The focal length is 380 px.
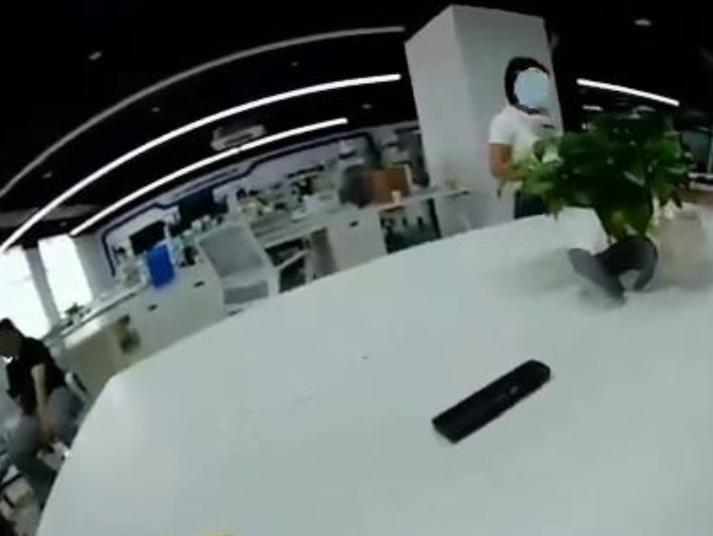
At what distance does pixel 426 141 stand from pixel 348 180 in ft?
2.863

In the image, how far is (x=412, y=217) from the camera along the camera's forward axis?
352.9cm

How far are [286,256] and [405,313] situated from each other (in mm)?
1782

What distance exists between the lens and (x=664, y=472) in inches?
7.53

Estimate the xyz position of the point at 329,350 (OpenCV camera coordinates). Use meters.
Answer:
(-0.047, 0.134, 0.613)

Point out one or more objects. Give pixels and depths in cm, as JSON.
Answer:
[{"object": "remote", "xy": [493, 398], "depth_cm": 35.5}]

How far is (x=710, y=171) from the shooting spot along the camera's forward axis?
1.058m

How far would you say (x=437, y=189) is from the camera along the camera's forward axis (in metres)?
3.072

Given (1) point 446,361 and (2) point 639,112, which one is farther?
(2) point 639,112

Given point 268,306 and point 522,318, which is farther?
point 268,306

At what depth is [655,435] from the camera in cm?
23.1

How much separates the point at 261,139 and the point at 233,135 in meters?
0.437

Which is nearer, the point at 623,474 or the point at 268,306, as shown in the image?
the point at 623,474

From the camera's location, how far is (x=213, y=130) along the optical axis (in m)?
4.949

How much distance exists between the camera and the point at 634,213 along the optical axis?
1.701 feet

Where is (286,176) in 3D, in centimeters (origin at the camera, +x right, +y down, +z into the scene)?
(-103.3, -132.3, 522.5)

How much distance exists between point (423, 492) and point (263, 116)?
5.509 m

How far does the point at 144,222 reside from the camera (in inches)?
192.26
